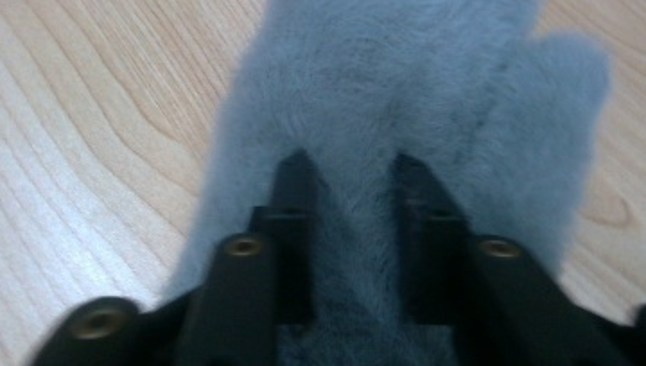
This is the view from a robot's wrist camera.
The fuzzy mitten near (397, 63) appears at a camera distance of 11.5 centimeters.
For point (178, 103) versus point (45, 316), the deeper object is point (178, 103).
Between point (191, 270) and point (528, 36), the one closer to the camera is point (191, 270).
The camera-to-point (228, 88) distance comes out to 12.1 centimeters.
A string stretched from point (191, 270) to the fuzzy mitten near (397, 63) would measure 8.3 centimeters.
